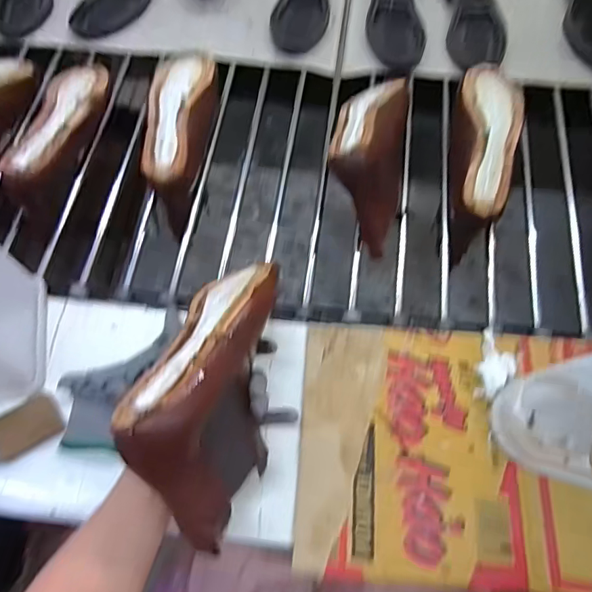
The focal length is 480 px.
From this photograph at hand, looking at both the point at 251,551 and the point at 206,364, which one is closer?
the point at 206,364

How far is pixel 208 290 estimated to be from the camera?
0.478 m

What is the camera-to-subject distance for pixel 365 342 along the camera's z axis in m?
0.549

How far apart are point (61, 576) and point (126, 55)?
79.6 cm

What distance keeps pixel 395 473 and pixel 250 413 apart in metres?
0.174

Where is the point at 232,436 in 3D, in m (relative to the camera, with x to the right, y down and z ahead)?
(-0.053, 0.118, 0.399)

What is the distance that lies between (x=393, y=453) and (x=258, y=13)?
77.9 cm

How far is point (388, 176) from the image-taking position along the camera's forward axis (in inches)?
24.94

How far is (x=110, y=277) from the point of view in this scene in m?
0.643

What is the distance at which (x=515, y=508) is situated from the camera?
0.475m

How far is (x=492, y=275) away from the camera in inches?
24.99

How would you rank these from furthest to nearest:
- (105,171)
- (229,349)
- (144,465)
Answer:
(105,171), (229,349), (144,465)

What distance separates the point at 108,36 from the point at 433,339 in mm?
755

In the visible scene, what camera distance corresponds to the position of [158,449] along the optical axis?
0.342 meters

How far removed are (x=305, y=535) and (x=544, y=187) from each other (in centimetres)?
57.9

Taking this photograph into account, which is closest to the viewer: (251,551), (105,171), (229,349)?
(229,349)

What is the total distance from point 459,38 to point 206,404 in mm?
785

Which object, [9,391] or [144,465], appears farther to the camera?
[9,391]

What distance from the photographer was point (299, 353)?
54.6 centimetres

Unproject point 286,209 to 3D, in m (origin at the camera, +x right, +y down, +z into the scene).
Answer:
(-0.017, -0.158, 0.906)

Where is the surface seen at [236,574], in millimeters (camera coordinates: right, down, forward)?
(-65, 303, 512)

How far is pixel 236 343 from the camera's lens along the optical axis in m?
0.400

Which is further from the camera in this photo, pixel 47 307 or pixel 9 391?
pixel 47 307
